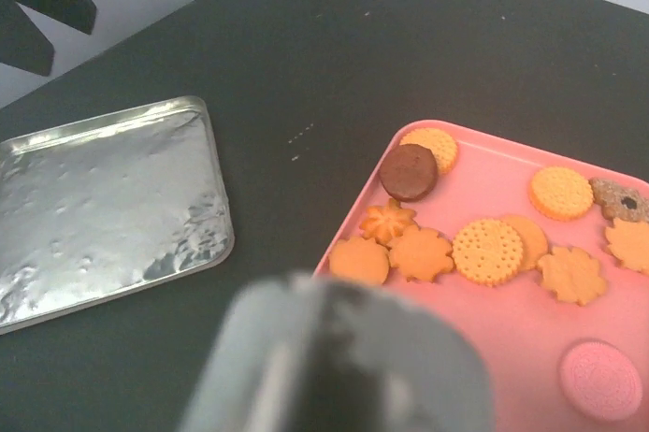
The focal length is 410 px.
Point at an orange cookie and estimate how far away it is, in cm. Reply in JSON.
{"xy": [487, 243], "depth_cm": 27.3}
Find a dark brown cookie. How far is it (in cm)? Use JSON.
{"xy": [408, 170], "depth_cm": 30.0}
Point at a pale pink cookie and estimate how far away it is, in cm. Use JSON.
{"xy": [600, 379], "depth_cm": 23.3}
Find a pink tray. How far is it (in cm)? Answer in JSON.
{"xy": [520, 327], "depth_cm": 25.7}
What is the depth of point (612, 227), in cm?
29.2
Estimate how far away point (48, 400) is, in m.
0.241
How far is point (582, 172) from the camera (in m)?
0.317
